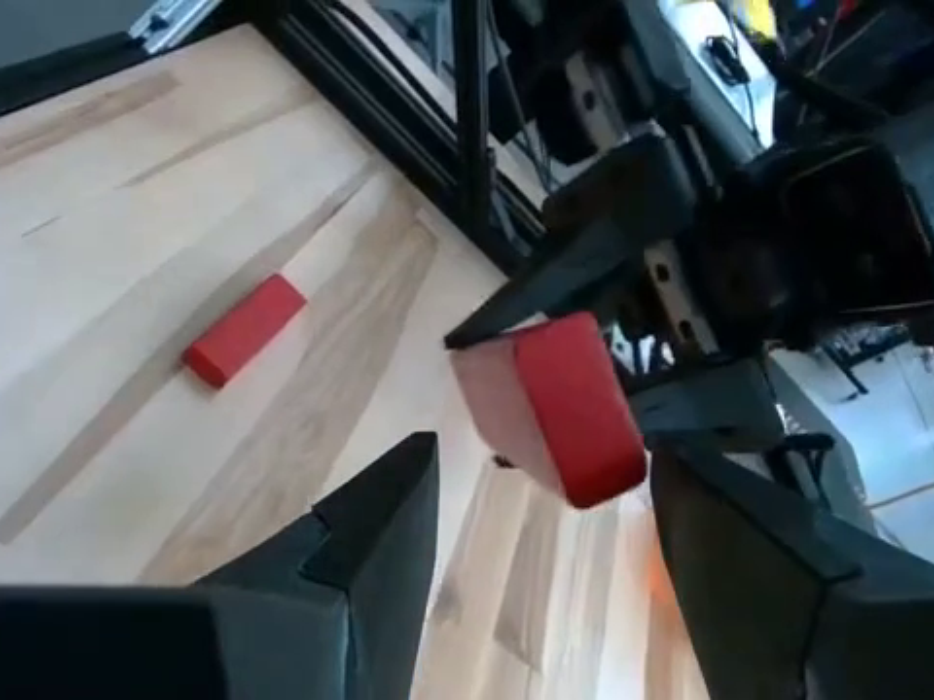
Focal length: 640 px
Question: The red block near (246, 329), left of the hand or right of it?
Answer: left

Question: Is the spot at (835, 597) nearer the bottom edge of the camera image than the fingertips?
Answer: yes

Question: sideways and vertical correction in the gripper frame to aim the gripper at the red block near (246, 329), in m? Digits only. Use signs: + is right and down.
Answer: -0.132, 0.046

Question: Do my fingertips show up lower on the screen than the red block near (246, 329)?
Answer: yes

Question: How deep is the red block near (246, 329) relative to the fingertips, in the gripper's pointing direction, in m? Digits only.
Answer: 0.213

